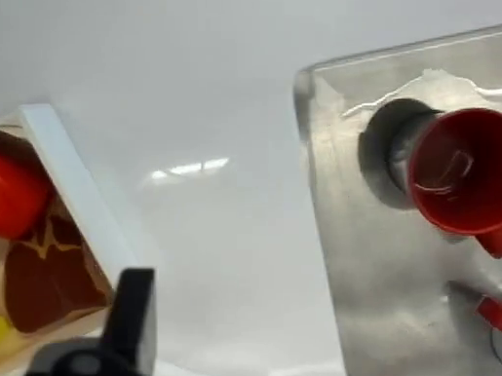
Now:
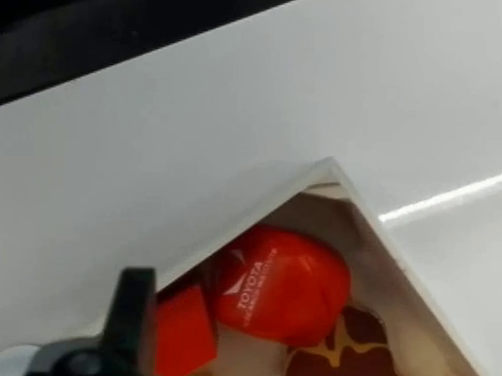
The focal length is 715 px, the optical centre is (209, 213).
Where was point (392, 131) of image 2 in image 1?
[112, 87]
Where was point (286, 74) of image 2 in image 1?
[35, 31]
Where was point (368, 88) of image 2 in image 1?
[98, 51]
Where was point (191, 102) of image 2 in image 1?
out of view
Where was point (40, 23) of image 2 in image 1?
out of view
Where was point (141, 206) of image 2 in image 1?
out of view
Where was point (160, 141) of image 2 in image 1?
out of view
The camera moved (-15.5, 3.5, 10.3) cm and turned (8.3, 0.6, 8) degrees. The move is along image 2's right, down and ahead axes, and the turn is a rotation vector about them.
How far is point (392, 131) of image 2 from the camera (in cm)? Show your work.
Same point in image 1: (112, 87)
Lens distortion: small
With the camera's turn undone = (112, 87) rotated by (-8.3, -0.6, -8) degrees = (96, 206)
Shift in x = 96 − 392 = -296 px
Pixels from centre = 96 − 209 = -113 px
Depth = (focal length × move right − pixels from centre × move ahead) ÷ shift = (715 × (-15.5) − (-113) × 10.3) ÷ (-296) = (-11082.5 − (-1163.9)) ÷ (-296) = -9918.6 ÷ (-296) = 33.5 cm
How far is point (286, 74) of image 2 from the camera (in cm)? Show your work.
Same point in image 1: (35, 31)
Lens distortion: small
With the camera's turn undone = (35, 31) rotated by (-8.3, -0.6, -8) degrees = (15, 163)
Shift in x = 15 − 286 = -271 px
Pixels from centre = 15 − 209 = -194 px
Depth = (focal length × move right − pixels from centre × move ahead) ÷ shift = (715 × (-15.5) − (-194) × 10.3) ÷ (-271) = (-11082.5 − (-1998.2)) ÷ (-271) = -9084.3 ÷ (-271) = 33.5 cm
